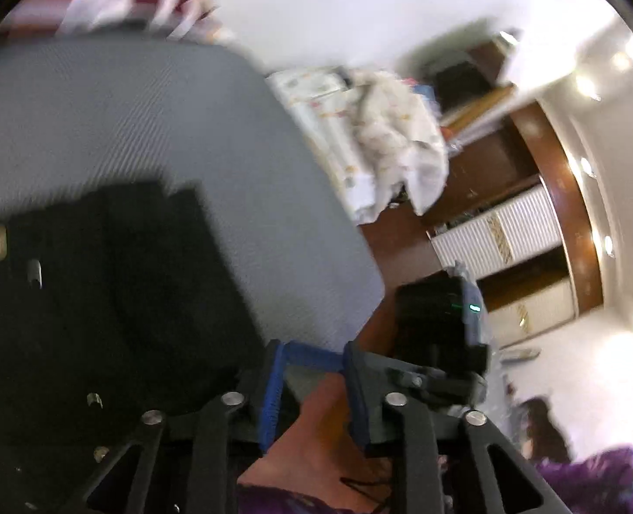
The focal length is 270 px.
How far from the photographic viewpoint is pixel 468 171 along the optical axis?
3.432 m

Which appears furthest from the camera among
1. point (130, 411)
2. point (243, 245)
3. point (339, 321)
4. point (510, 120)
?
point (510, 120)

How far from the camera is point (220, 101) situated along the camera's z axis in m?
0.310

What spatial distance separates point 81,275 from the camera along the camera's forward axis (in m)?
0.113

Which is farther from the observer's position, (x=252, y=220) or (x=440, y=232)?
(x=440, y=232)

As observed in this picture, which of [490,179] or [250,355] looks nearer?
[250,355]

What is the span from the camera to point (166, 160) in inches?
8.34

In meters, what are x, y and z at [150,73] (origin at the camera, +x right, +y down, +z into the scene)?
(-0.201, -0.234, 0.226)

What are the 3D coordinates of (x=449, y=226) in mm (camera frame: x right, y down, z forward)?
(2031, -499, 3735)

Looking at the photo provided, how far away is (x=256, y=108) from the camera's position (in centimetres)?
37.8

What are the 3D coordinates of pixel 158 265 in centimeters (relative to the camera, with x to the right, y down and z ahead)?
(-10.6, 0.4, 15.8)

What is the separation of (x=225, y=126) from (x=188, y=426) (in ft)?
1.085

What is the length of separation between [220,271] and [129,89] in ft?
0.775

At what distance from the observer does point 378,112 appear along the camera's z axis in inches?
29.49

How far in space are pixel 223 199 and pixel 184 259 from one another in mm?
98

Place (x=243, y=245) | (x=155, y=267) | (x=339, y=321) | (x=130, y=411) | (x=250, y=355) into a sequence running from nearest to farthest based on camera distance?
(x=130, y=411) → (x=155, y=267) → (x=250, y=355) → (x=243, y=245) → (x=339, y=321)

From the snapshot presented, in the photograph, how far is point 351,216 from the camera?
1.538ft

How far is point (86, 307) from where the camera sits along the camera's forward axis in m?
0.110

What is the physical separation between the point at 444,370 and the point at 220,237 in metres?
0.226

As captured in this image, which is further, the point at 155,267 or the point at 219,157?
the point at 219,157

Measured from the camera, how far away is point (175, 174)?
21.5 centimetres

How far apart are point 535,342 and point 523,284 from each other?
883 millimetres

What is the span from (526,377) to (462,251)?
2.111m
